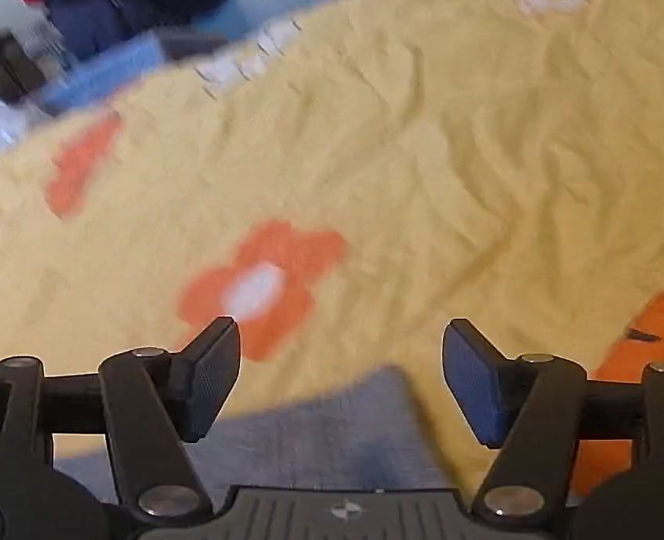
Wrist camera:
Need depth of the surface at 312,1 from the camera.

1.509 m

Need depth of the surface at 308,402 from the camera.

0.217 m

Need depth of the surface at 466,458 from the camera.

0.176 m

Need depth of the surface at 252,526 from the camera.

0.057 m

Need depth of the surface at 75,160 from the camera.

0.526 m

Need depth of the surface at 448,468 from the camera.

0.176 m

